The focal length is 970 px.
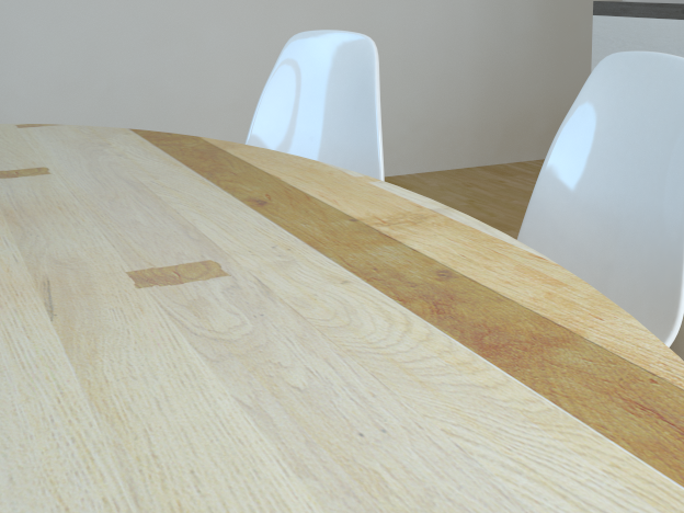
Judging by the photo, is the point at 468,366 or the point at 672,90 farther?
the point at 672,90

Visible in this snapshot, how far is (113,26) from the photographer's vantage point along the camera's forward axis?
4321 millimetres

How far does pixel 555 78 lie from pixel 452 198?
1275 mm

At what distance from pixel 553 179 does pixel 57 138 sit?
92cm

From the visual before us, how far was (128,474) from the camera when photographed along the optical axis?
0.61 meters

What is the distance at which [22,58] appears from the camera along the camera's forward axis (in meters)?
4.21

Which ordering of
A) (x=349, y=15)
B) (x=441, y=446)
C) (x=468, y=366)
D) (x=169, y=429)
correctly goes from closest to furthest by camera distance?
(x=441, y=446) → (x=169, y=429) → (x=468, y=366) → (x=349, y=15)

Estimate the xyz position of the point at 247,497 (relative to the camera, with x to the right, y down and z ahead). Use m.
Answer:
(-0.05, 0.14, 0.58)

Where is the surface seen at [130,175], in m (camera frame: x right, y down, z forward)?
(-0.32, -0.12, 1.50)

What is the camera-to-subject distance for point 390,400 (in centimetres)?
69

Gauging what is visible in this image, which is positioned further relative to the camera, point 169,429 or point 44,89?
point 44,89

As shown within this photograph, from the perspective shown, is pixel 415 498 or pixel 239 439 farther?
pixel 239 439

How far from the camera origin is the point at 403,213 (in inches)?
48.2

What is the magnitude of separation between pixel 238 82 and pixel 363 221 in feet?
11.6

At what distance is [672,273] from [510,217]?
278 centimetres

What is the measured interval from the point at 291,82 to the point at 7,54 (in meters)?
2.34

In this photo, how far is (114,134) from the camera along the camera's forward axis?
190cm

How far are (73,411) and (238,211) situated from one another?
59cm

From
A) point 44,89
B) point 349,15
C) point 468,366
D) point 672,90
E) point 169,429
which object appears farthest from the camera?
point 349,15

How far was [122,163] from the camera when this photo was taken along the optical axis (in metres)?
1.60

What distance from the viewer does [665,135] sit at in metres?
1.44

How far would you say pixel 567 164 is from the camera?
5.36ft

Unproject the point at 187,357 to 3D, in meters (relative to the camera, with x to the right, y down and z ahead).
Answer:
(-0.12, 0.08, 0.79)
